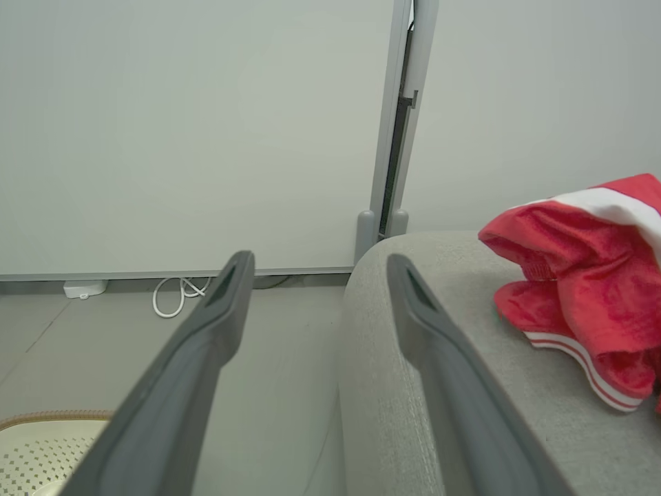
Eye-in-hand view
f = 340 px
Of the surface at (490,240) and the surface at (404,186), the one sitting further away is the surface at (404,186).
The surface at (528,73) is at a depth of 64.2 cm.
In this photo, of the surface at (164,39) and the surface at (620,287), the more distant one is the surface at (164,39).
A string stretched from the surface at (528,73) to the surface at (404,186) would measure 31.9 cm.
From the look of it, the surface at (341,189) is 75.4 cm from the camera.
